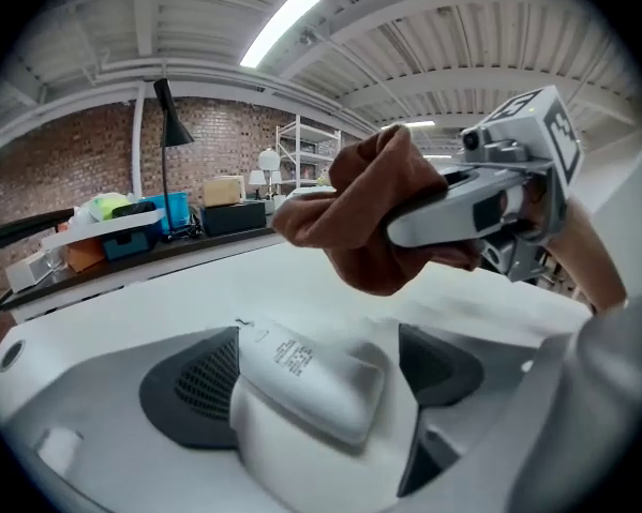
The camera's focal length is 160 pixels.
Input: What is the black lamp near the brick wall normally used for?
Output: Providing light
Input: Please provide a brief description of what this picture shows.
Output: A hand-held gripper device holds a brown cloth above a white table in a room with a brick wall, while another gripper's jaws are visible in the foreground.
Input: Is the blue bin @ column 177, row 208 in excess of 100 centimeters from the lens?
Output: nope
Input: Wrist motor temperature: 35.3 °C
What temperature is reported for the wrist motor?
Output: 35.3 °C
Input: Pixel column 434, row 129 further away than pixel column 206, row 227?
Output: yep
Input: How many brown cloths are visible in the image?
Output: One
